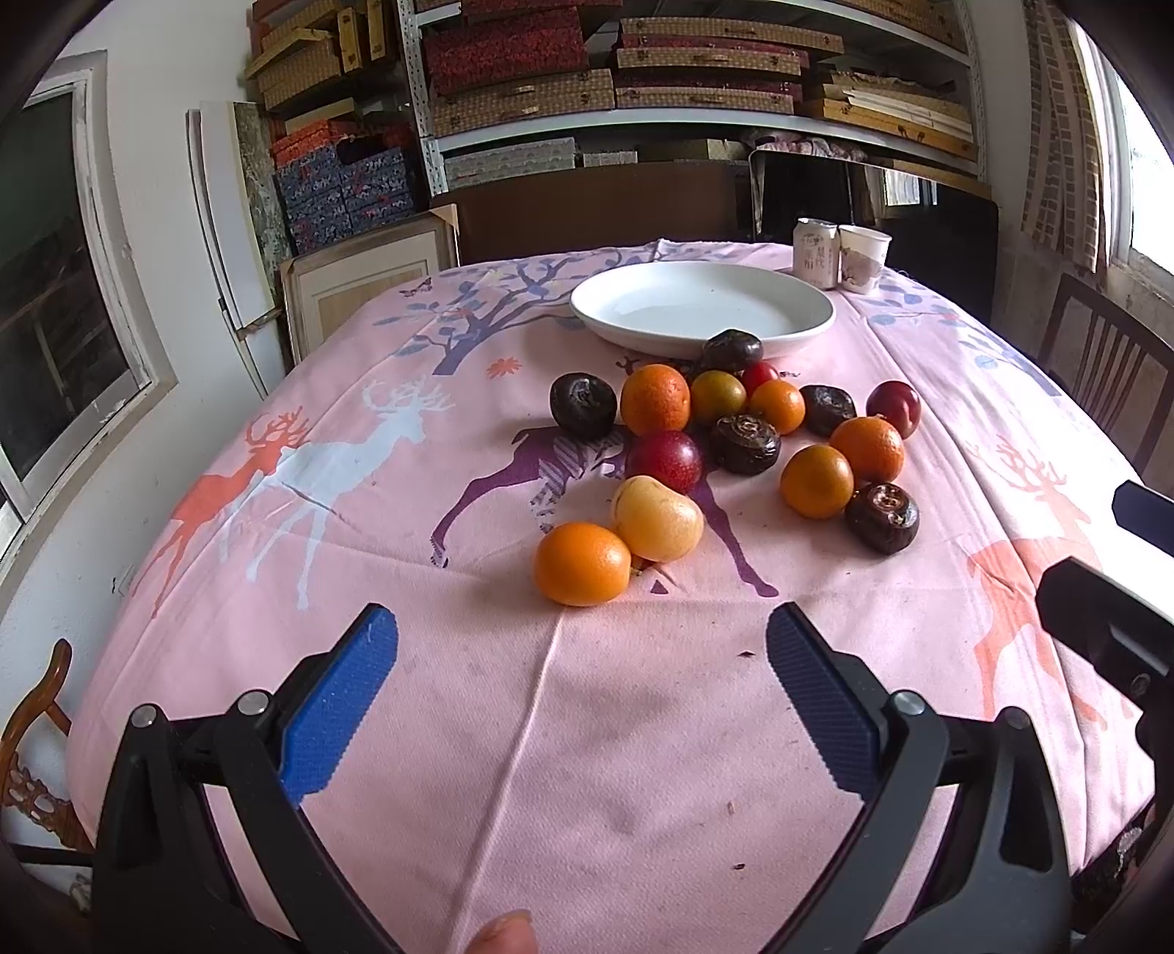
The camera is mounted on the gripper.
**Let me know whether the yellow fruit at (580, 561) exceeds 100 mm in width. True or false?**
false

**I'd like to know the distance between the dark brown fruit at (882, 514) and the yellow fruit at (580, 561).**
distance from the dark brown fruit at (882, 514) to the yellow fruit at (580, 561) is roughly 147 mm

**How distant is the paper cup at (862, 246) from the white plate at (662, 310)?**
As the crow flies, the white plate at (662, 310) to the paper cup at (862, 246) is 294 mm.

